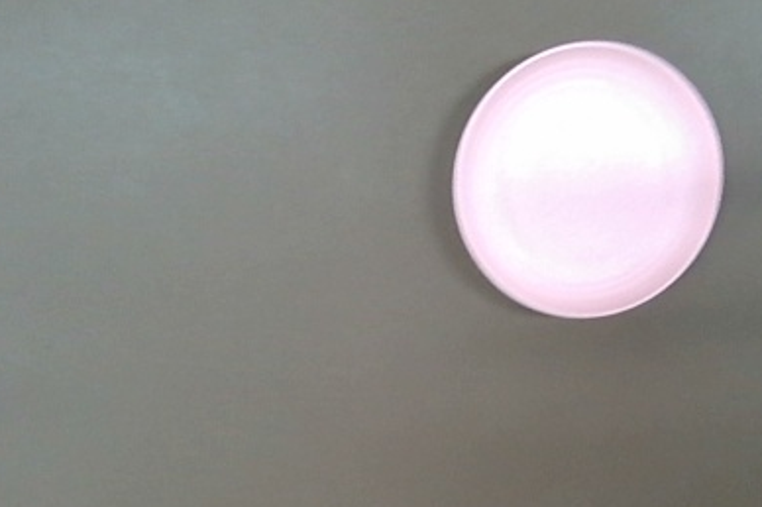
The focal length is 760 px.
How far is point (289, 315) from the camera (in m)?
0.594
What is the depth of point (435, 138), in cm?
56.5
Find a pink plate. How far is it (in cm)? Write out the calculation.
Location: (588, 162)
Endpoints: (588, 42), (588, 317)
Apparent size = 317 - 42 = 275 px
True size ≈ 19.9 cm
Distance = focal length × true size / apparent size = 760 × 19.9 / 275 = 55.0 cm
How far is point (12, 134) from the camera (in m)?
0.538
